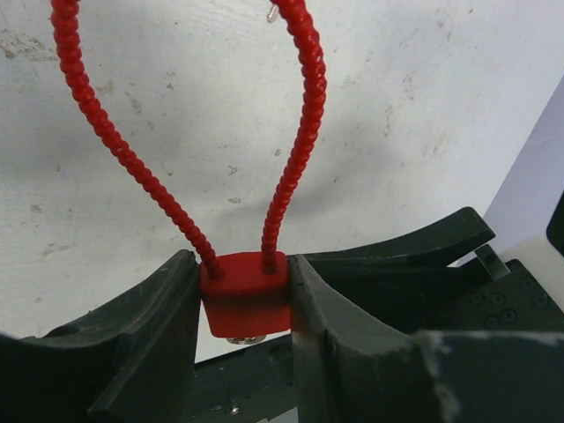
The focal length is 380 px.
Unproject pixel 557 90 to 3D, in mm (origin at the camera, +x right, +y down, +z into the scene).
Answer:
(416, -183, 602)

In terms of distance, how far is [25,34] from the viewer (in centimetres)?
14.6

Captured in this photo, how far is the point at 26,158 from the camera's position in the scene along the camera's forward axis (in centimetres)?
16.6

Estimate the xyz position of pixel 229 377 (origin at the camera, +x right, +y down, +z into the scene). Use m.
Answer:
(-0.051, 0.162, 0.366)

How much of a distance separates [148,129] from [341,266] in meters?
0.126

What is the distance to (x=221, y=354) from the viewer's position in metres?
0.342

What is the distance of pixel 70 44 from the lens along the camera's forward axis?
3.41 inches

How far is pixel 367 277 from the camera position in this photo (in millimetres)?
211

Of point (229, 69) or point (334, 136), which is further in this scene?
point (334, 136)

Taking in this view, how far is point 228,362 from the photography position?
1.158ft

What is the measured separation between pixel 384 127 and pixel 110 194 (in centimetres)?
23.4

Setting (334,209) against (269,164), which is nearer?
(269,164)

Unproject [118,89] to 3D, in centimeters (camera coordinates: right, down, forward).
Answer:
(-7.9, -5.9, 17.9)

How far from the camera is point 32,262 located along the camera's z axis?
19.0cm

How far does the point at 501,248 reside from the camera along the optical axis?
656 millimetres

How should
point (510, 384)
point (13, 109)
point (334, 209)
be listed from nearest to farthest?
point (510, 384) → point (13, 109) → point (334, 209)

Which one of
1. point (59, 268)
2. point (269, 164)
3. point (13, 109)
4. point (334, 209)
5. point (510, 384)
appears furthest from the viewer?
point (334, 209)

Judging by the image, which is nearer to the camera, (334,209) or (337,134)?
(337,134)

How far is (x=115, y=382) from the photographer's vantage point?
2.29 inches

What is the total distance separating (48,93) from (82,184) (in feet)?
0.155

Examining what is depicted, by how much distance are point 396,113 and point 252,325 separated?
257 millimetres

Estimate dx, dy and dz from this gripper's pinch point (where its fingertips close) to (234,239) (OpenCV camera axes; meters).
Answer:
(-0.020, 0.002, 0.133)

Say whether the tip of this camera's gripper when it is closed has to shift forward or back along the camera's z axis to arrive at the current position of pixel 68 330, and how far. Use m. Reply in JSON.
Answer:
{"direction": "back", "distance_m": 0.078}

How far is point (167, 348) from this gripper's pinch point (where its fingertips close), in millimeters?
63

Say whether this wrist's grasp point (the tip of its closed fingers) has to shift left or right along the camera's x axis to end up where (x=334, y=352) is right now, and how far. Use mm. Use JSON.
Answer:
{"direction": "right", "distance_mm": 23}

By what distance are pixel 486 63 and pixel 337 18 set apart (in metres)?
0.228

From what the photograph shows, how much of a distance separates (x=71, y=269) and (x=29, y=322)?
0.039 metres
